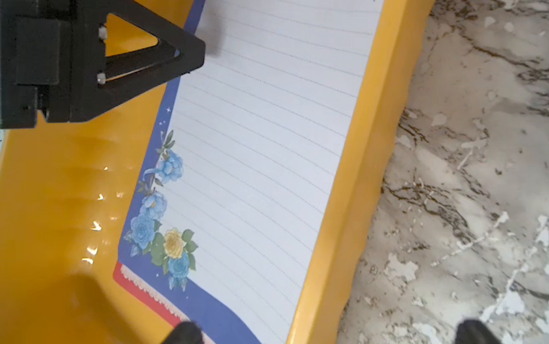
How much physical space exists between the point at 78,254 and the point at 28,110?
17.8 centimetres

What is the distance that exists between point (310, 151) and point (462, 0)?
103 millimetres

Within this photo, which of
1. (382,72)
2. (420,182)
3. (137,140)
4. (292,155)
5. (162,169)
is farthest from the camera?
(137,140)

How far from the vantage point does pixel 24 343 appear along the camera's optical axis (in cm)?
30.2

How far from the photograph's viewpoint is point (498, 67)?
0.166 m

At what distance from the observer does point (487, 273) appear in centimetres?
17.0

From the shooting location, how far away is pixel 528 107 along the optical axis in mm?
159

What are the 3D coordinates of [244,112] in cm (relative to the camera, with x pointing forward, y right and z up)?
(24.3, -1.7, 3.4)

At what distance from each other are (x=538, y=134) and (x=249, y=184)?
15.0cm

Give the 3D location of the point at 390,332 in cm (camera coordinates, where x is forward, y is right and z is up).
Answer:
(19.7, 5.6, -7.0)

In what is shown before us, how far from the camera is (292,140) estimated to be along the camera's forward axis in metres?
0.222

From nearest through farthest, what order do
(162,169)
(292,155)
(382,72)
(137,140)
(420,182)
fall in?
(382,72) < (420,182) < (292,155) < (162,169) < (137,140)

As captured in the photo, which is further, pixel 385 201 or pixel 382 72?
pixel 385 201

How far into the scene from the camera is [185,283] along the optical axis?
26.9 cm

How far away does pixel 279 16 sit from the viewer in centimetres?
23.0

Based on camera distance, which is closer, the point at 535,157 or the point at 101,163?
the point at 535,157

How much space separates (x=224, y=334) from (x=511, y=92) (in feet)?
0.633

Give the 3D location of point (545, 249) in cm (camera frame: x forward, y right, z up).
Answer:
(15.7, 11.0, -2.9)

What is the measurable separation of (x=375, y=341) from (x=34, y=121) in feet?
0.589

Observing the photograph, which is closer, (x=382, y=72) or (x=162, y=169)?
(x=382, y=72)

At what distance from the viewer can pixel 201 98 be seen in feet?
0.871

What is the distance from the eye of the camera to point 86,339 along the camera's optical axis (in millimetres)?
312

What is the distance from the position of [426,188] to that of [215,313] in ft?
0.464
